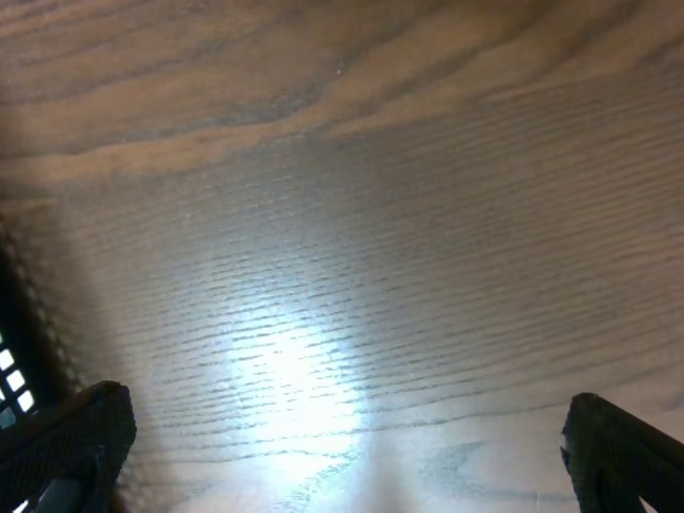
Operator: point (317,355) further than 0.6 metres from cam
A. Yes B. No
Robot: B. No
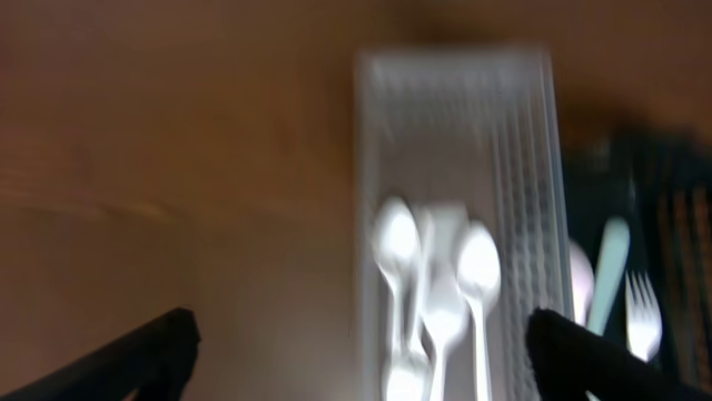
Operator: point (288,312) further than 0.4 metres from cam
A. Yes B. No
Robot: B. No
